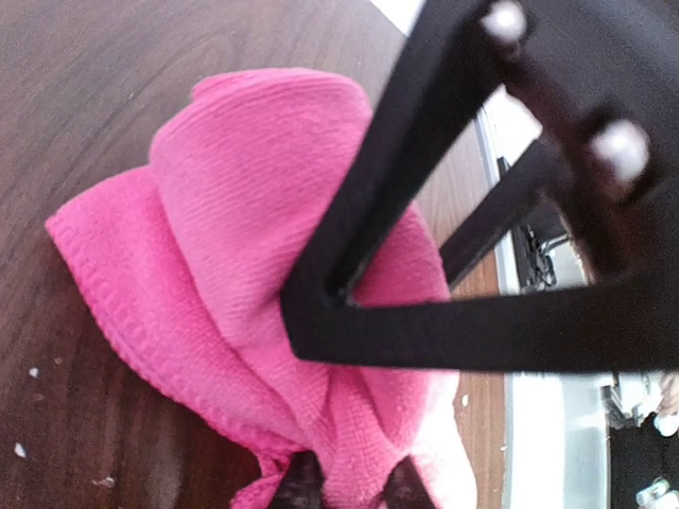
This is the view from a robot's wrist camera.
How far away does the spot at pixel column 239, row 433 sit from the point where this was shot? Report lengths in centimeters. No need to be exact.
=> 8 centimeters.
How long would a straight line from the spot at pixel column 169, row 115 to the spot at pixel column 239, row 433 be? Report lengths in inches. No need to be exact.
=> 5 inches.
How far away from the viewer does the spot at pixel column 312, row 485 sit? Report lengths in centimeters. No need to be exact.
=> 7 centimeters.
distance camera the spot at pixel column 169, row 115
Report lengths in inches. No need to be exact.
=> 5 inches.
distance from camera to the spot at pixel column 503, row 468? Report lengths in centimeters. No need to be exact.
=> 22 centimeters.
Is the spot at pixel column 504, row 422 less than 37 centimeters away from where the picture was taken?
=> Yep.
